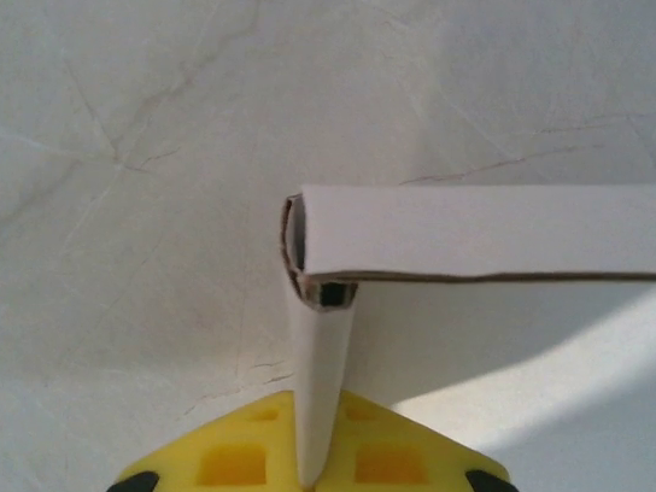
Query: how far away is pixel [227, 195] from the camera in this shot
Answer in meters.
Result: 0.122 m
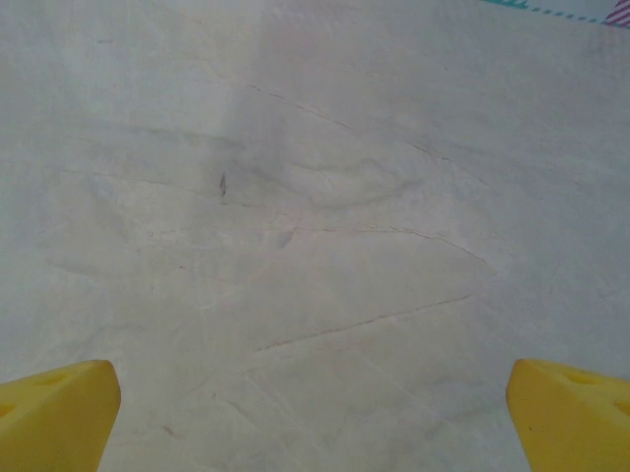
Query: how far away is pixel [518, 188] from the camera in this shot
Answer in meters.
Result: 0.220 m
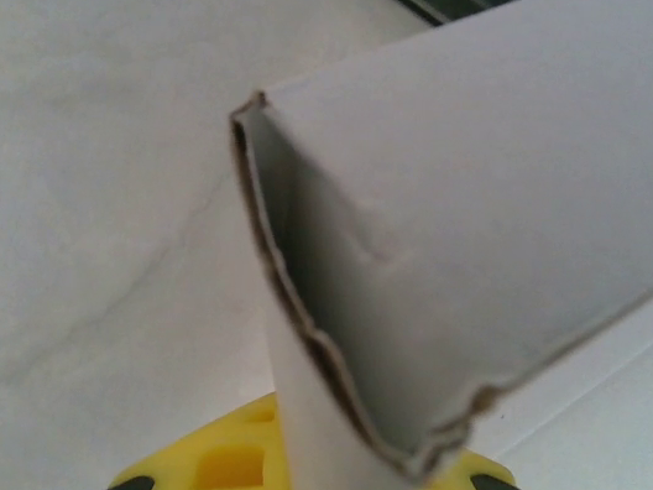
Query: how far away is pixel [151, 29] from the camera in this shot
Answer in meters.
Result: 0.268 m
